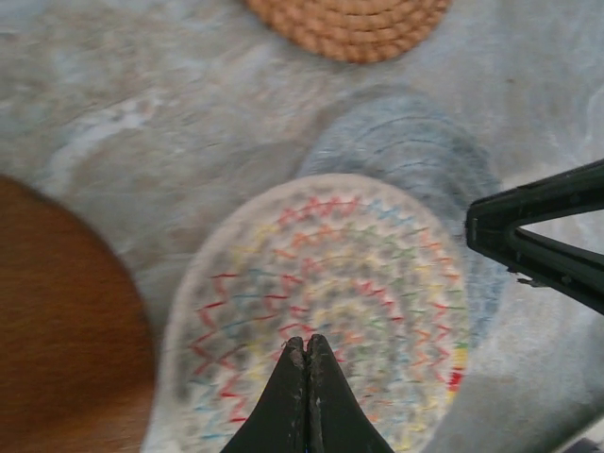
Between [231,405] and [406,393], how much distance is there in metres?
0.06

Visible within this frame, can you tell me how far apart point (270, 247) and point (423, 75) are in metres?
0.09

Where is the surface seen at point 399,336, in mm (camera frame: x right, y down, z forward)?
(33, 36, 124)

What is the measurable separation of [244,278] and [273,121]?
0.05 m

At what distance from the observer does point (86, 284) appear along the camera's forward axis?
0.09 m

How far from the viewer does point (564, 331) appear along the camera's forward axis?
189mm

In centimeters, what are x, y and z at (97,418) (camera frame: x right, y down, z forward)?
(-5.0, 4.7, 9.0)

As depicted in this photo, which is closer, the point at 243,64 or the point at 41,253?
the point at 41,253

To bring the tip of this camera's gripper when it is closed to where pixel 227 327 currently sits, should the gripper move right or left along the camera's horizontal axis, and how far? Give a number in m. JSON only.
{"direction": "left", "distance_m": 0.021}

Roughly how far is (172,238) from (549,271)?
0.12 meters

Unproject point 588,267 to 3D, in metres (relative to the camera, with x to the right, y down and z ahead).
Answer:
(0.087, 0.012, 0.111)

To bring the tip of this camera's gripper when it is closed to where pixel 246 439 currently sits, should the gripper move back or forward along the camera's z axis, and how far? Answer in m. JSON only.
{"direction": "back", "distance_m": 0.042}

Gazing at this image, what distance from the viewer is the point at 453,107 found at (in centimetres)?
14.8

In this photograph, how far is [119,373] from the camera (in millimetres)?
91

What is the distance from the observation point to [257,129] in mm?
115

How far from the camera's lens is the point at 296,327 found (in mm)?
108

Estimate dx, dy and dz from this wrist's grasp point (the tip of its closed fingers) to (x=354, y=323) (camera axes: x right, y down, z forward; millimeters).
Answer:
(15, -3, 21)

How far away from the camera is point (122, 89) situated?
0.10 m

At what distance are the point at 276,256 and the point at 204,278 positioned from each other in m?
0.02

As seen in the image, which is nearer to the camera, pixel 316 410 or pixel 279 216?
pixel 316 410

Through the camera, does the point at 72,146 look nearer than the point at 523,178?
Yes

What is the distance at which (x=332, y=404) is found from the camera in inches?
2.43

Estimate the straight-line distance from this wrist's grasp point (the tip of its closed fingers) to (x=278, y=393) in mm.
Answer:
30

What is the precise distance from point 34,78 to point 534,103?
19.0 cm

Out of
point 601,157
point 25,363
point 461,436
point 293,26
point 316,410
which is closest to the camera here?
point 316,410

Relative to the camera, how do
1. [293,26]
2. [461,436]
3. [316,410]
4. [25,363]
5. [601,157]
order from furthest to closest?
[601,157], [461,436], [293,26], [25,363], [316,410]

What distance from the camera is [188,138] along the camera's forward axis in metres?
0.11
